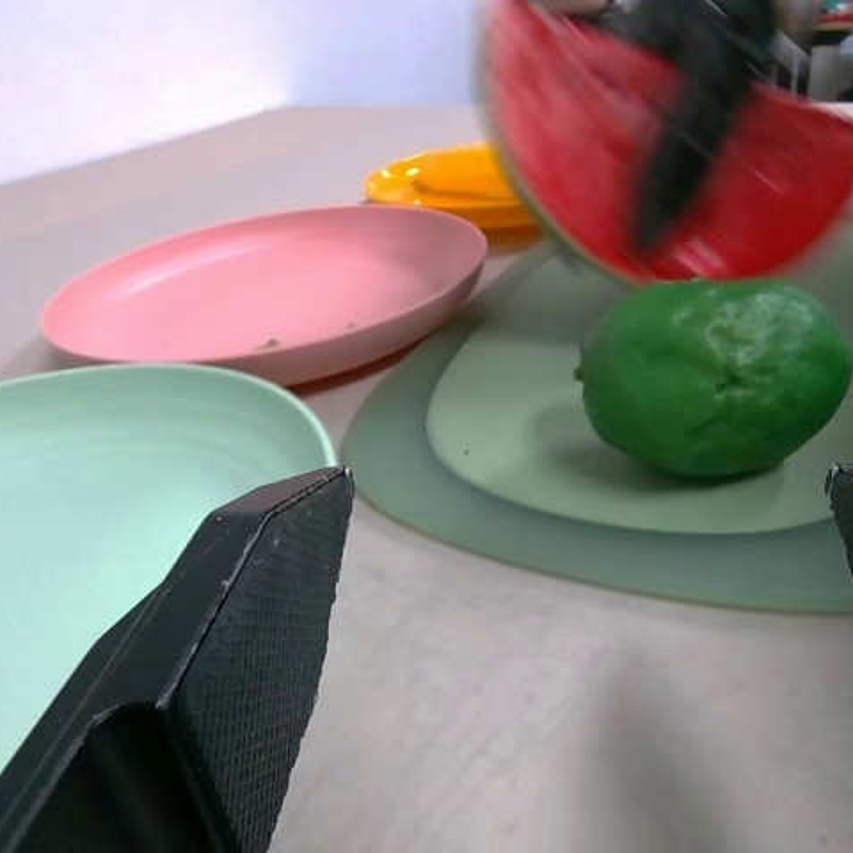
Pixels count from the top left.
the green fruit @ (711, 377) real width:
6.9 centimetres
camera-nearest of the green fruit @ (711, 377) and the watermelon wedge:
the green fruit
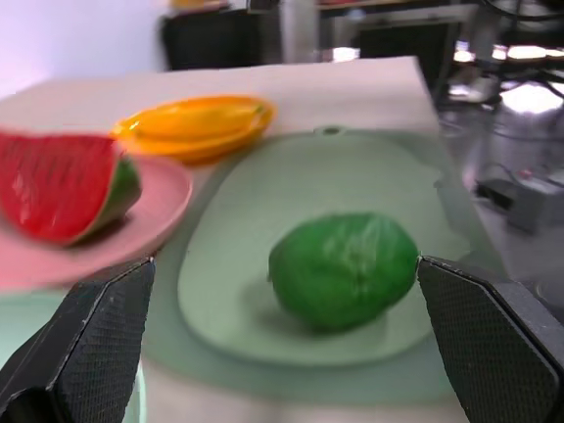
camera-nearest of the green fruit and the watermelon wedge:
the green fruit
